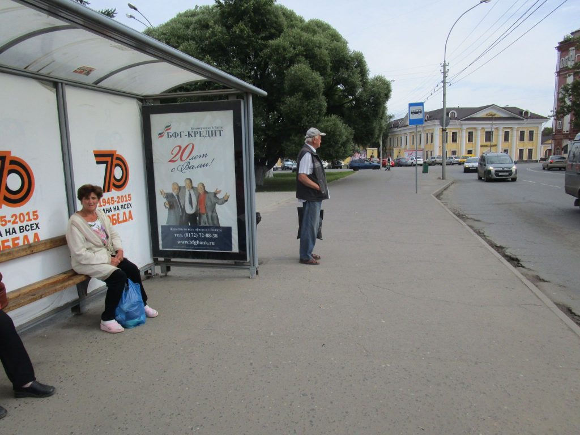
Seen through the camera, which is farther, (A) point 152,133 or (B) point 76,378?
(A) point 152,133

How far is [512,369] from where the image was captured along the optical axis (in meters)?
3.32

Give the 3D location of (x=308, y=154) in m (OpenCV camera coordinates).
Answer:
(0.27, -0.88, 6.01)

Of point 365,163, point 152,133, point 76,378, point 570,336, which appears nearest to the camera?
point 76,378

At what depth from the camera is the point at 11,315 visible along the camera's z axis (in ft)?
12.3

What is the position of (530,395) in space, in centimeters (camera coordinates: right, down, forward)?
(166, 123, 296)

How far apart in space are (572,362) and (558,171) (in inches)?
1633

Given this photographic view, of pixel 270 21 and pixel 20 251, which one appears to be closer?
pixel 20 251

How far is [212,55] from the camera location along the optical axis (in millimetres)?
20047

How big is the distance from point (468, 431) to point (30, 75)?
4532 millimetres

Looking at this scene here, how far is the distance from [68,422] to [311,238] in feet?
13.8

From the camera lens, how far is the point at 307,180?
601cm

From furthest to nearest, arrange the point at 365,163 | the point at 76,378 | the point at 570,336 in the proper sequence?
the point at 365,163, the point at 570,336, the point at 76,378

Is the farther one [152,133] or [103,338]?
[152,133]

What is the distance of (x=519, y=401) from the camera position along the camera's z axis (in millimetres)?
2879

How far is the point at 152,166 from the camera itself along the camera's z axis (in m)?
5.61

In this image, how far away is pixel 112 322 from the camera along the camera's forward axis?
13.3 feet

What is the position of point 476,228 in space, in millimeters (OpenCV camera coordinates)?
(4417, 262, 10164)

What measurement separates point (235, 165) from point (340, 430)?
3.55m

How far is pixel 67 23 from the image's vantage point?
328 centimetres

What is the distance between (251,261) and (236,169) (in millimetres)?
1238

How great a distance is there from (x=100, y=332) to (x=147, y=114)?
2815 mm

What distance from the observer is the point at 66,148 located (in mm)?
4301
